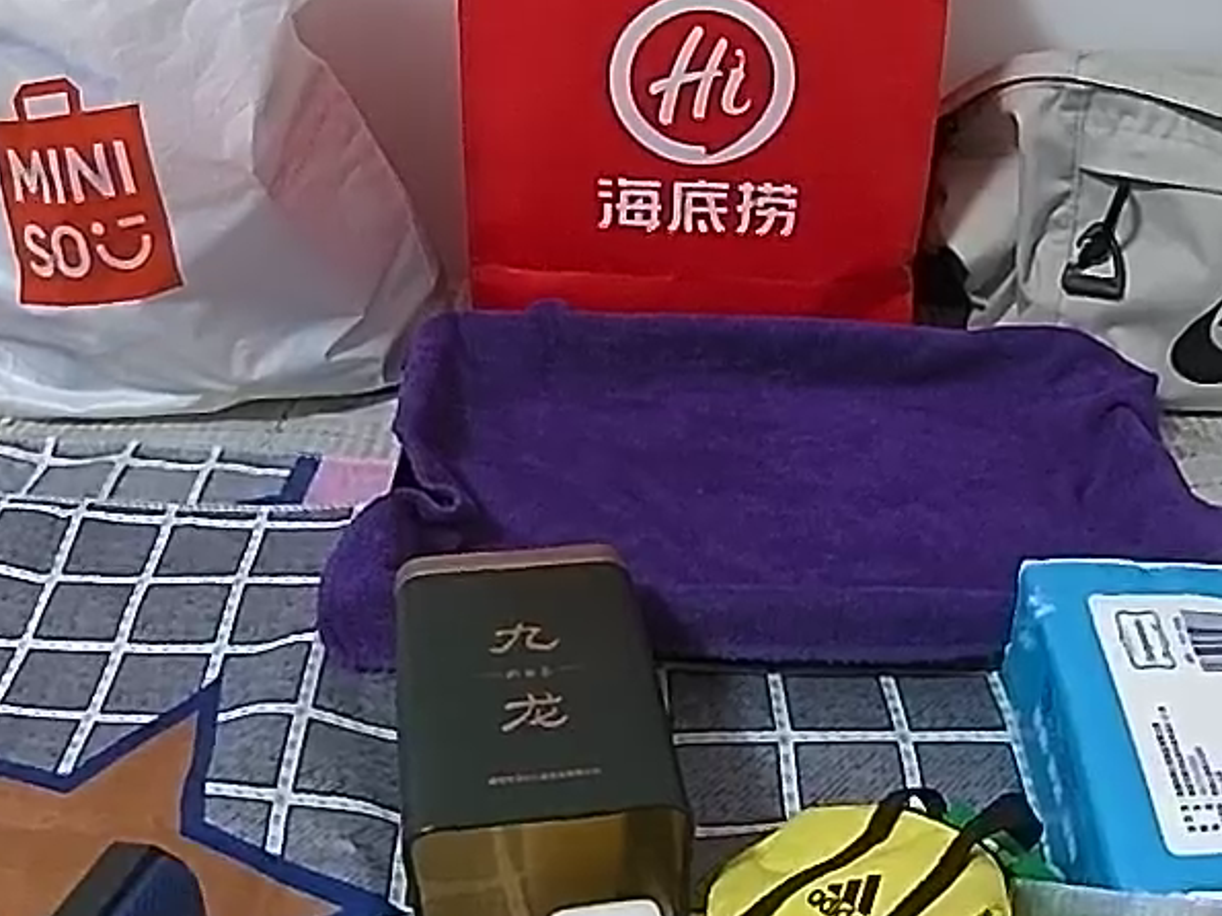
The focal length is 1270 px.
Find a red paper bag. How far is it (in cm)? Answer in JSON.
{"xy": [709, 68], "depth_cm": 55.6}
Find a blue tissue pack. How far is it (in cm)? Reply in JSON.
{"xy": [1171, 726], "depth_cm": 37.5}
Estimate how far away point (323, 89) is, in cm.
52.2
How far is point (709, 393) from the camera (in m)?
0.613
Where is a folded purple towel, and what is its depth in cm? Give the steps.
Position in the image: (781, 479)
Edge pixels: (378, 491), (1191, 488)
Apparent span = √((1191 − 378)² + (491 − 488)²) = 813 px
True span ≈ 34.5 cm
Depth = focal length × true span ÷ apparent span = 1270 × 34.5 ÷ 813 = 53.9 cm
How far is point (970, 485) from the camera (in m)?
0.572
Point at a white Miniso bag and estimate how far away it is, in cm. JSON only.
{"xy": [124, 99], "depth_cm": 44.9}
